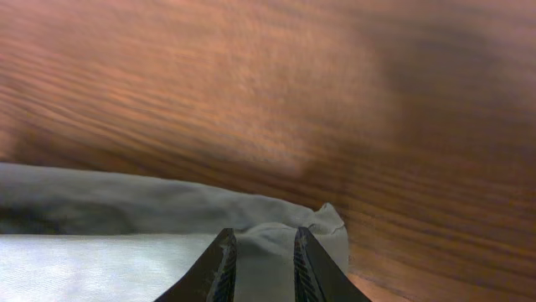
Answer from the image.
Q: How far must I translate sideways so my jaws align with the cloth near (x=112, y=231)? A rough figure will do.
A: Left by 4 in
Q: Guess how far the cloth is from the lens. A rough figure will do.
A: About 7 in
